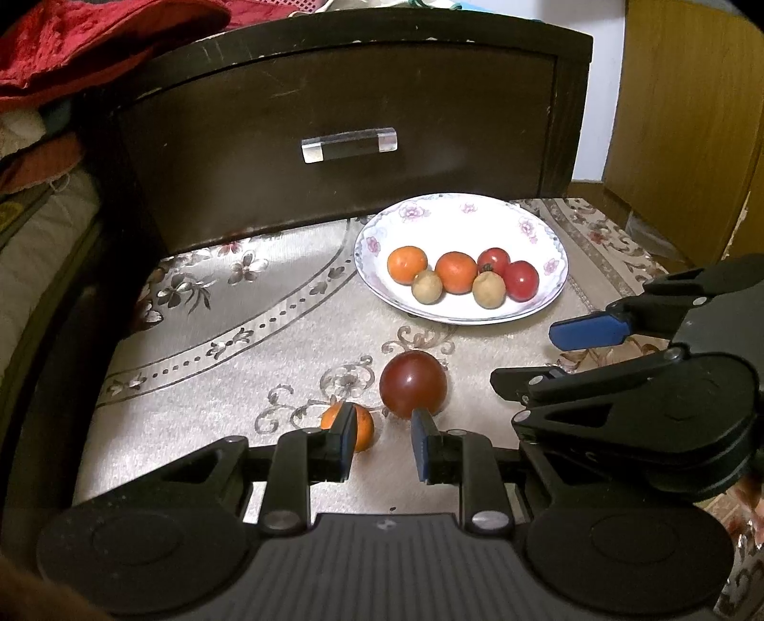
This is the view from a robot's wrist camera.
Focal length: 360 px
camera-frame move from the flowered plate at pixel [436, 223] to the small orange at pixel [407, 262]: 1.3 inches left, 2.1 inches down and 2.6 inches back
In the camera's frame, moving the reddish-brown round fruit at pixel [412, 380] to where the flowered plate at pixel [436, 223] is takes 1.4 inches right, 5.4 inches up and 5.6 inches forward.
